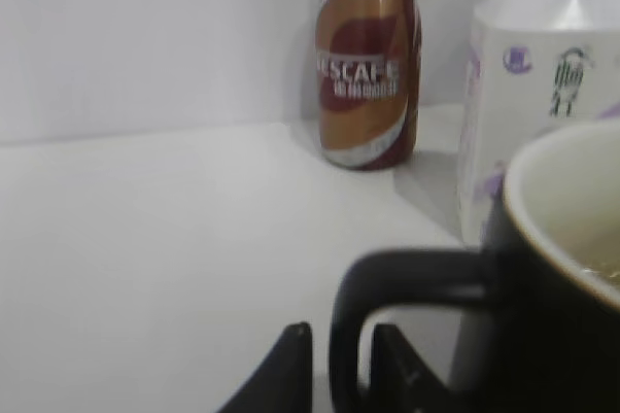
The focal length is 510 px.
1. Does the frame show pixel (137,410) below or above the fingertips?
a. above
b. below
b
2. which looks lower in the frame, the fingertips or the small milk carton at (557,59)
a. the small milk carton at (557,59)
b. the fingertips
b
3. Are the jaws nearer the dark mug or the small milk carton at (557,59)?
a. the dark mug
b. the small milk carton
a
